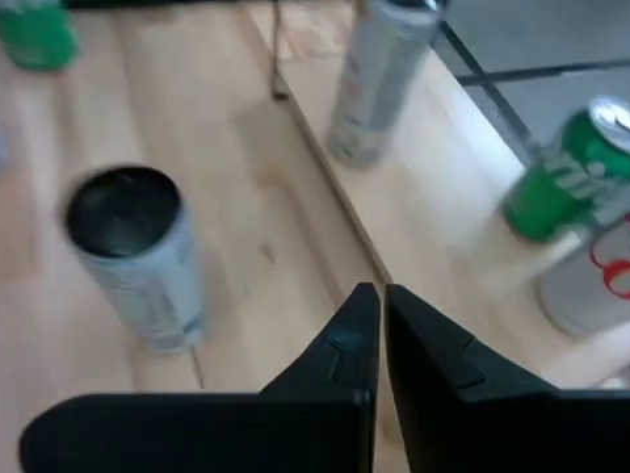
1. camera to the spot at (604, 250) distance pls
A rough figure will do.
Its depth is about 28 centimeters.
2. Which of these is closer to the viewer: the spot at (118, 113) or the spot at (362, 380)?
The spot at (362, 380), I think.
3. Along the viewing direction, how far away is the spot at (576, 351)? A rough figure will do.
Its depth is about 32 centimeters.
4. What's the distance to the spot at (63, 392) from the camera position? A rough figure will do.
The depth is 31 centimeters.
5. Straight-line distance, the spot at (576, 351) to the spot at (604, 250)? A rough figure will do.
It comes to 9 centimeters.
